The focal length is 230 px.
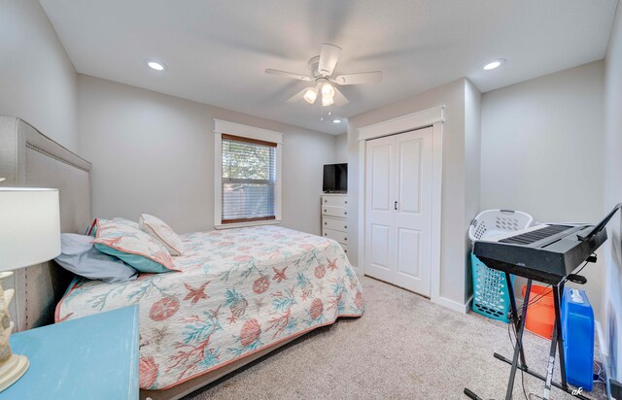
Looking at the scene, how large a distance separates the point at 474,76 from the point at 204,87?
2856mm

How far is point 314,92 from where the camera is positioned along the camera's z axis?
201 centimetres

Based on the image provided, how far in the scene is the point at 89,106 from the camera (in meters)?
2.34

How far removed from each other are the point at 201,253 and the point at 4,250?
54.9 inches

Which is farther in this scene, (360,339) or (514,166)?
(514,166)

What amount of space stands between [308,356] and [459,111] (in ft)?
8.76

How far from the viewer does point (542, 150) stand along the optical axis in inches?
90.8

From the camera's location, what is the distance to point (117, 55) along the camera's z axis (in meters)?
2.01

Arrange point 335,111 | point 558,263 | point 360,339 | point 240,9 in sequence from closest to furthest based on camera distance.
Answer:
point 558,263, point 240,9, point 360,339, point 335,111

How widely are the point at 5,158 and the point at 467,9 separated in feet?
8.23

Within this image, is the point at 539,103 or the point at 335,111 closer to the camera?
the point at 539,103

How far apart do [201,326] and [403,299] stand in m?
2.15

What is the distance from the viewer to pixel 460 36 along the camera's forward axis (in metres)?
1.73

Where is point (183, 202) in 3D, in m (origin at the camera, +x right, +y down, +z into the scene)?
(-1.63, 0.03, 2.92)

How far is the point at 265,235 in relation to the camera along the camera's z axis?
261 cm

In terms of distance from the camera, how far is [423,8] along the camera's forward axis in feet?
4.80

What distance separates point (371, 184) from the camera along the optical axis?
3.22 m

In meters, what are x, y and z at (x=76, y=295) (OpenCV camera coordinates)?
(-1.18, 0.48, 1.15)

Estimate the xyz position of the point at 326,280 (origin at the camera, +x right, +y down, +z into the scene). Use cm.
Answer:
(14, 73, 208)

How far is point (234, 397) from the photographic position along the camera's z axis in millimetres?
1416

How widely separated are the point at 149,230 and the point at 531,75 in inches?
148

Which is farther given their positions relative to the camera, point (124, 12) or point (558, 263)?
point (124, 12)

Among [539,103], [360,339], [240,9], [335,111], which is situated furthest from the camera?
[335,111]
